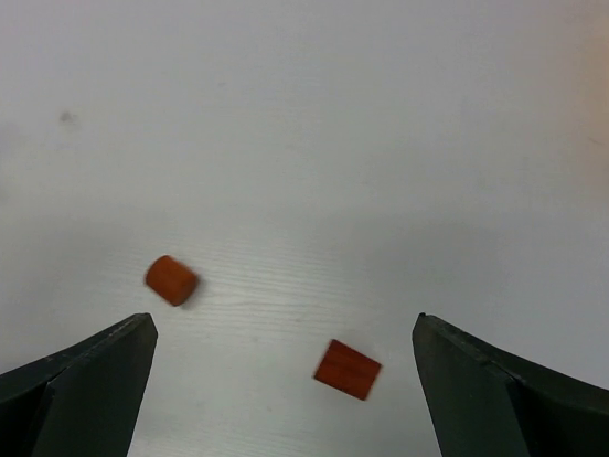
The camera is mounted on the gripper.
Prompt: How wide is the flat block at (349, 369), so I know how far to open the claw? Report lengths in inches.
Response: 1.1 inches

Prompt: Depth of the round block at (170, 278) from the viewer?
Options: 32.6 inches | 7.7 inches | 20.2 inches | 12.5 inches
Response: 12.5 inches

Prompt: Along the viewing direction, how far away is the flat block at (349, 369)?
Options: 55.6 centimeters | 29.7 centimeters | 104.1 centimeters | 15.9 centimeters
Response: 29.7 centimeters

